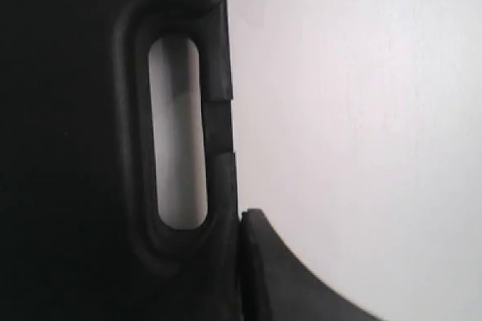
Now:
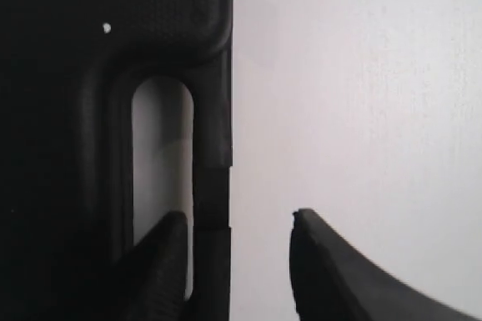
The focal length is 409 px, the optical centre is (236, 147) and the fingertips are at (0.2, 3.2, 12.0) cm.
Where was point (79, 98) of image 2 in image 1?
[111, 37]
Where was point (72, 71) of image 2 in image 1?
[106, 18]
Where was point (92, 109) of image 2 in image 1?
[123, 47]
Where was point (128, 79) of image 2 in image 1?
[146, 34]
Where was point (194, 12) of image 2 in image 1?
out of view
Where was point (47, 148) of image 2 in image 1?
[89, 79]
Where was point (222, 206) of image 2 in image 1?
[227, 134]
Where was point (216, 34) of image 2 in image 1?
out of view
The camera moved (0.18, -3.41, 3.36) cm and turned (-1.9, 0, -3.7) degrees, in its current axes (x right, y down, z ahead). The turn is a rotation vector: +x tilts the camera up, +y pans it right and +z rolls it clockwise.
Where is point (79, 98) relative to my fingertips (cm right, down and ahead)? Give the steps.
In image 1: (111, 37)
Lens distortion: small
With the camera's turn undone = (111, 37) rotated by (1.9, 0, 3.7) degrees = (118, 14)
Shift in y = 14 − 98 = -84 px
Pixels from centre = 14 − 147 = -133 px
Depth = (focal length × move down − pixels from centre × move ahead) / shift = (409 × (-3.41) − (-133) × 3.36) / (-84) = (-1394.69 − (-446.88)) / (-84) = -947.81 / (-84) = 11.3 cm
Right of the camera = (x − centre x) × depth / focal length = (79 − 236) × 11.3 / 409 = -4.3 cm
Down from the camera = (y − centre y) × depth / focal length = (98 − 147) × 11.3 / 409 = -1.4 cm
Offset = (right, down, depth) − fingertips = (-4.3, -1.4, 11.3) − (0.2, 3.2, 12.0) = (-4.5, -4.6, -0.7) cm
Would closing now pinch that exact spot? no
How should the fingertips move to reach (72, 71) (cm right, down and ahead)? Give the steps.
In image 1: (106, 18)
Lens distortion: small
With the camera's turn undone = (106, 18) rotated by (1.9, 0, 3.7) degrees = (114, -5)
Shift in y = -5 − 71 = -76 px
Pixels from centre = -5 − 147 = -152 px
Depth = (focal length × move down − pixels from centre × move ahead) / shift = (409 × (-3.41) − (-152) × 3.36) / (-76) = (-1394.69 − (-510.72)) / (-76) = -883.97 / (-76) = 11.6 cm
Right of the camera = (x − centre x) × depth / focal length = (72 − 236) × 11.6 / 409 = -4.7 cm
Down from the camera = (y − centre y) × depth / focal length = (71 − 147) × 11.6 / 409 = -2.2 cm
Offset = (right, down, depth) − fingertips = (-4.7, -2.2, 11.6) − (0.2, 3.2, 12.0) = (-4.9, -5.4, -0.4) cm
Would closing now pinch that exact spot? no
